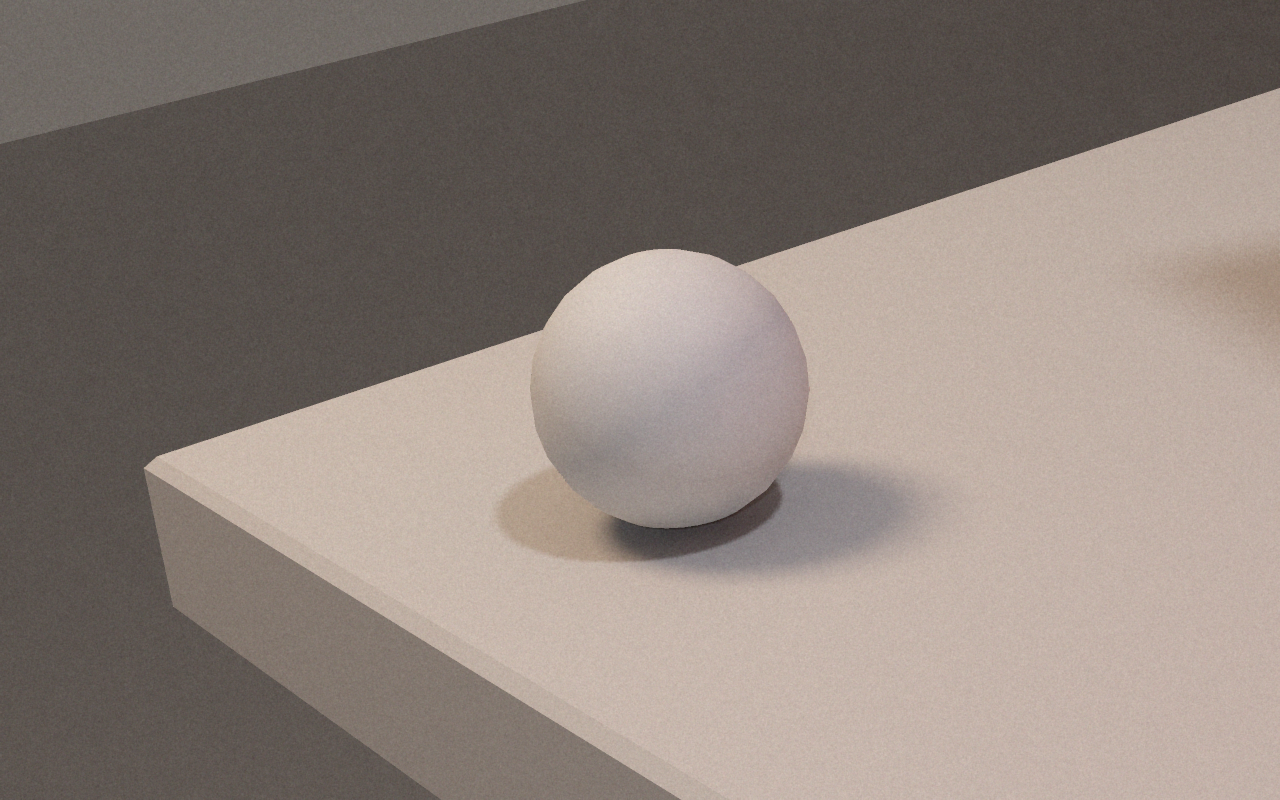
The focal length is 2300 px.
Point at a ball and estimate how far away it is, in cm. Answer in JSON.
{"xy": [669, 388], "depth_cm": 30.9}
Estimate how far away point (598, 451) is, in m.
0.314
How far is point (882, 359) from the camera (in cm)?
38.9
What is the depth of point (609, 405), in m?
0.311
